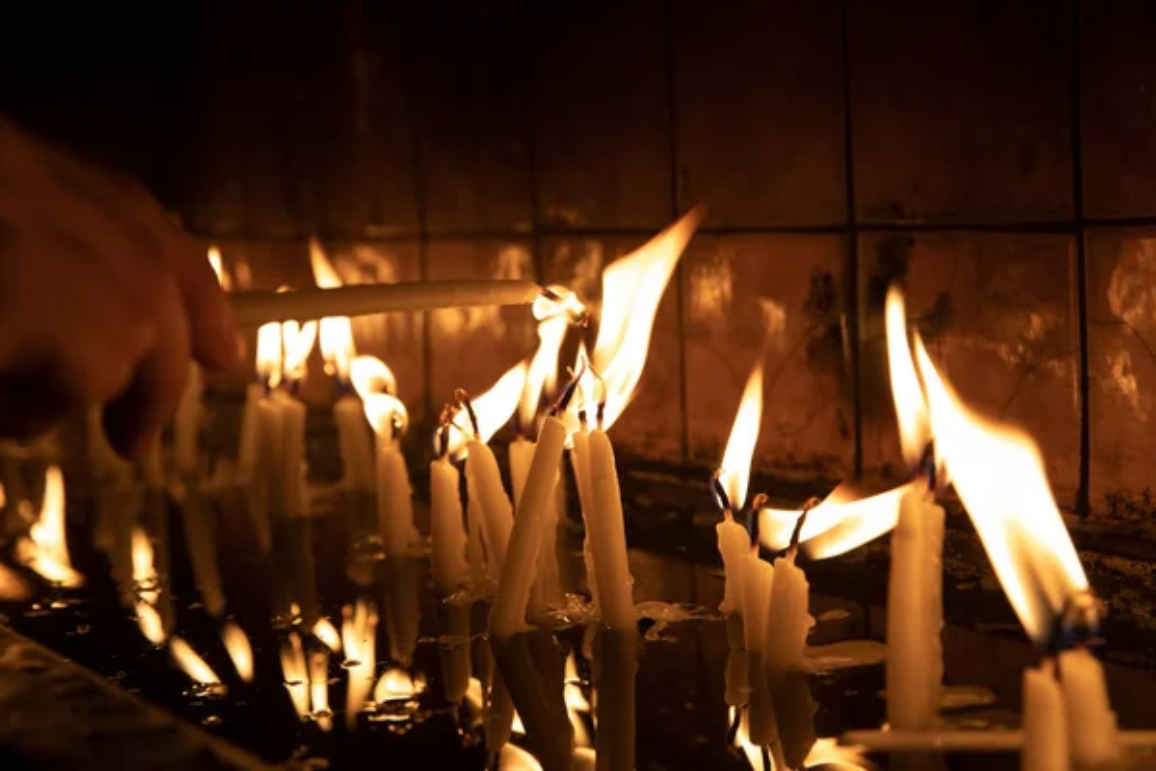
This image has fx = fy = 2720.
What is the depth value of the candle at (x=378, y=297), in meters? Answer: about 0.799 m
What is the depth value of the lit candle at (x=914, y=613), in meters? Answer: about 0.805 m
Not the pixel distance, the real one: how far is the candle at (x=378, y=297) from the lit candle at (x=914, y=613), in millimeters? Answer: about 184 mm
